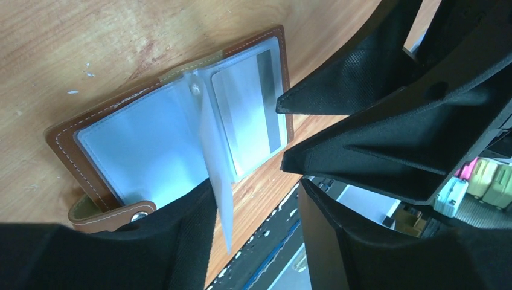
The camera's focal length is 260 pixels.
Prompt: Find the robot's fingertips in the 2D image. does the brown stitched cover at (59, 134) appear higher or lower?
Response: Higher

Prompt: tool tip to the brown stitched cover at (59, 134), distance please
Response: Approximately 9.8 centimetres

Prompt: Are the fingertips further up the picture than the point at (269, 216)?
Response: Yes

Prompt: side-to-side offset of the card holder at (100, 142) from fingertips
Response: 7.6 centimetres left

